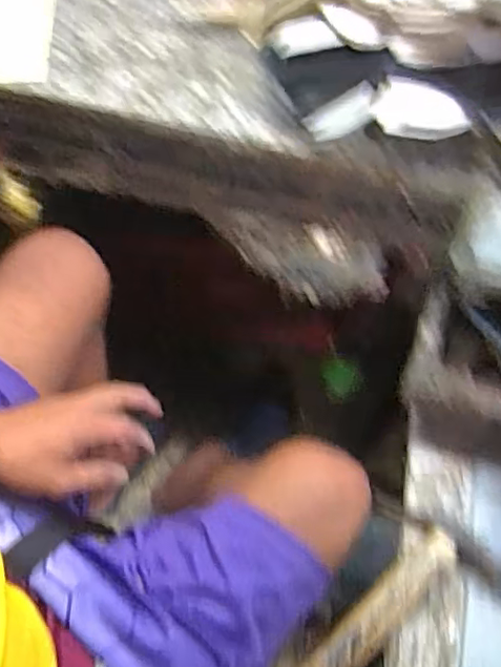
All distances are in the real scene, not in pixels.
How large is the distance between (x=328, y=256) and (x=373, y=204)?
0.062m

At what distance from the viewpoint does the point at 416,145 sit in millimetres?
530

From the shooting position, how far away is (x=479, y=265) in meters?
0.541

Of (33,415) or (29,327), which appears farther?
(29,327)

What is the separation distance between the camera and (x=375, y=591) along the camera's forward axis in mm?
549

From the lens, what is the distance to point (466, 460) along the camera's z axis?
2.010 feet

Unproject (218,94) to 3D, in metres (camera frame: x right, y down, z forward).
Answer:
(-0.031, -0.207, 0.581)

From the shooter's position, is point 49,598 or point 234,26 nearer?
point 49,598

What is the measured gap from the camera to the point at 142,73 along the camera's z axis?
58.8 centimetres

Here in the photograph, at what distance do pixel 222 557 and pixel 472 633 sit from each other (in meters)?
0.265

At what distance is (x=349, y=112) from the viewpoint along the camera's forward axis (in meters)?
0.524

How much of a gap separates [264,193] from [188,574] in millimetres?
360

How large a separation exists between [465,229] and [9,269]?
425mm

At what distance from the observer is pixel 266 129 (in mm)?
569

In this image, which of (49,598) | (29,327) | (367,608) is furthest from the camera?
(29,327)

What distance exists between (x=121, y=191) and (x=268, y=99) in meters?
0.180

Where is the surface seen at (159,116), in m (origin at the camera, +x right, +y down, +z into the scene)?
(-0.083, -0.186, 0.568)

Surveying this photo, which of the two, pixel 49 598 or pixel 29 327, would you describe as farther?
pixel 29 327

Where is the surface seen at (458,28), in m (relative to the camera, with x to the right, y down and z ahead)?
(0.153, -0.222, 0.510)

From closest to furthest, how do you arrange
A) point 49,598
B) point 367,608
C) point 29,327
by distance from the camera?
point 49,598 → point 367,608 → point 29,327

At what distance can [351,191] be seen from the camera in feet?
1.942

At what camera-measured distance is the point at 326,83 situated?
0.535 m

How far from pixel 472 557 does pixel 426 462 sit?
9.8 cm
